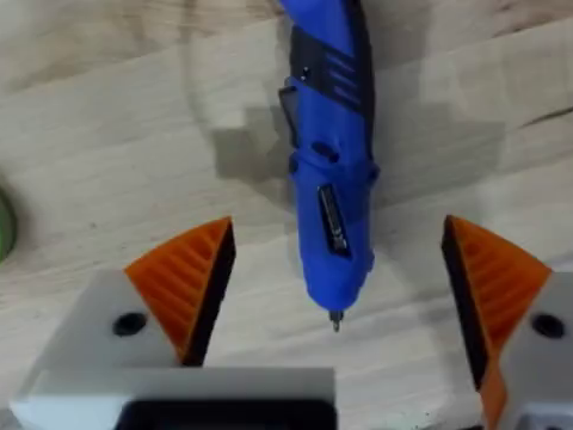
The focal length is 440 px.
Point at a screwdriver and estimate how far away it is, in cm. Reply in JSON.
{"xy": [328, 179], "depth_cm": 25.3}
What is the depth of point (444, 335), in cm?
35.7
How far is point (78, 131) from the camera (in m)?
0.273
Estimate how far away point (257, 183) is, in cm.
29.4
